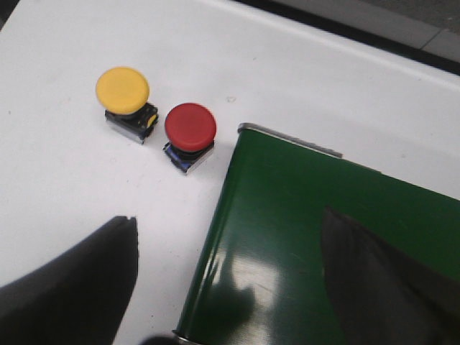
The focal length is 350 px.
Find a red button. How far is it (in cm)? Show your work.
Location: (190, 127)
Edges: (165, 127), (215, 127)
Span in the image = 215 - 165 = 50 px
Real span: about 3.7 cm
Depth = focal length * real span / span in the image = 350 * 3.7 / 50 = 25.9 cm
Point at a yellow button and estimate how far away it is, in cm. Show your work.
Location: (122, 88)
Edges: (104, 72), (139, 107)
Span in the image = sqrt((139 - 104)^2 + (107 - 72)^2) = 49 px
Real span: about 3.7 cm
Depth = focal length * real span / span in the image = 350 * 3.7 / 49 = 26.4 cm
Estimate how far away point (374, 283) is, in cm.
8.6
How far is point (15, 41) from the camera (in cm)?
34.4
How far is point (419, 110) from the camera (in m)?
0.376
